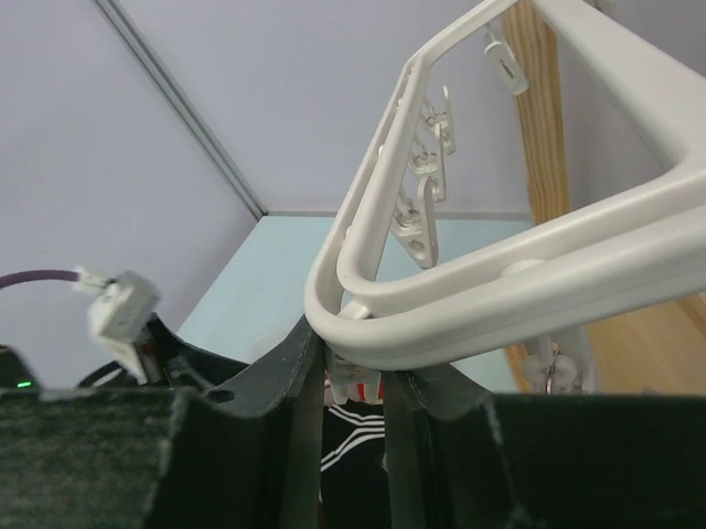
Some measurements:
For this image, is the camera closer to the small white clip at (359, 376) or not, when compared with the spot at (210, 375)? yes
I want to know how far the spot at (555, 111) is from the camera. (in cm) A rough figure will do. 48 cm
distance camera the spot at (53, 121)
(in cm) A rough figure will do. 72 cm
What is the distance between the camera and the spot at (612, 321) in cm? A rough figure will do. 55 cm
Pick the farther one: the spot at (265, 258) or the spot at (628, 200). the spot at (265, 258)
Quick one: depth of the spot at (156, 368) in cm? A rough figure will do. 33 cm
